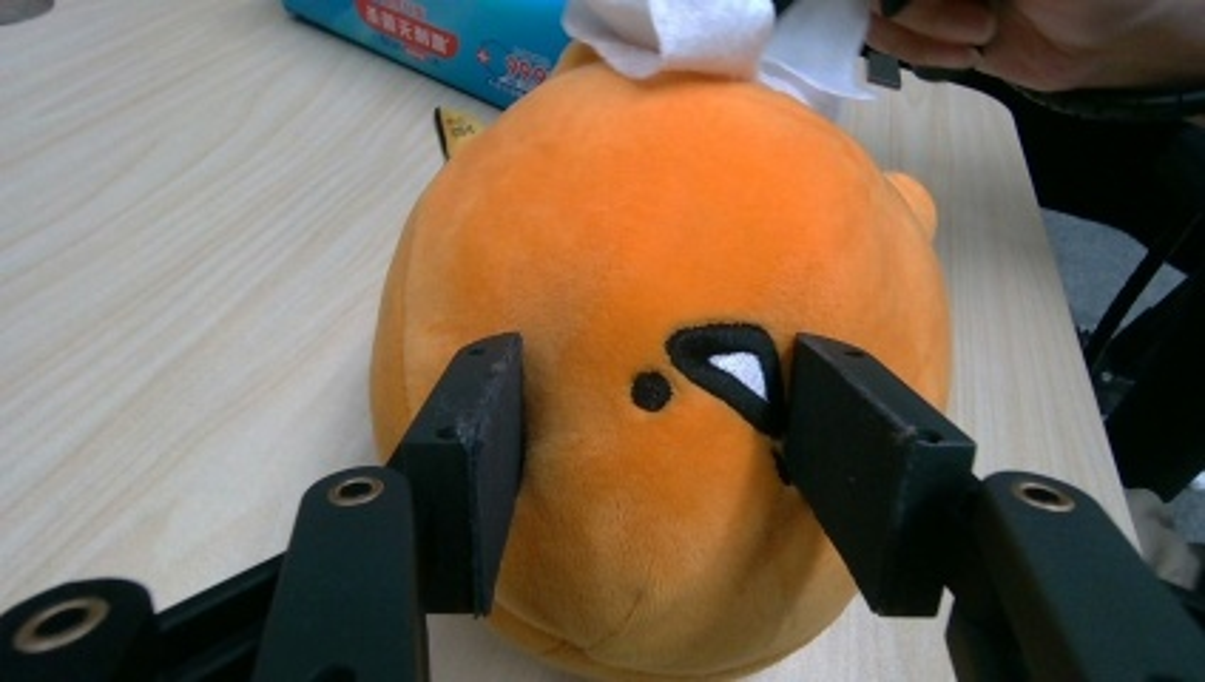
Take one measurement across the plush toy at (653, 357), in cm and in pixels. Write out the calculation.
True size ≈ 11.0 cm
Opposite edges: (518, 644), (779, 91)
Apparent size = √((779 − 518)² + (644 − 91)²) = 611 px
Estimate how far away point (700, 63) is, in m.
0.111
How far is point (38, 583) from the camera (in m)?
0.138
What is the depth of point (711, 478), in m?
0.092
